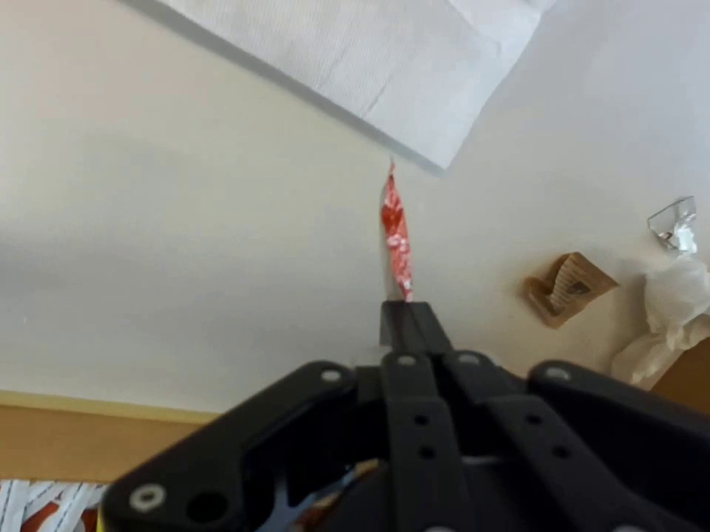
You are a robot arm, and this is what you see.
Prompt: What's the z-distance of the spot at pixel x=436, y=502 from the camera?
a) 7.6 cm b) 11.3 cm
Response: a

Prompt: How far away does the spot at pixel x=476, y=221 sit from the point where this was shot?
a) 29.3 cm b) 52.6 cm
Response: a

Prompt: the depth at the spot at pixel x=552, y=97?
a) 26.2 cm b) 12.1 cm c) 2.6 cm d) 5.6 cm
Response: a

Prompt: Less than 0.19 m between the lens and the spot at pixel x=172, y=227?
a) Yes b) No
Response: b

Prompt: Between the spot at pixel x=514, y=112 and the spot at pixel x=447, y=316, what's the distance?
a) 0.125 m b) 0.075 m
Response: a

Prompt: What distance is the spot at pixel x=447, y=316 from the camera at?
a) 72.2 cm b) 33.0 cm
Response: b

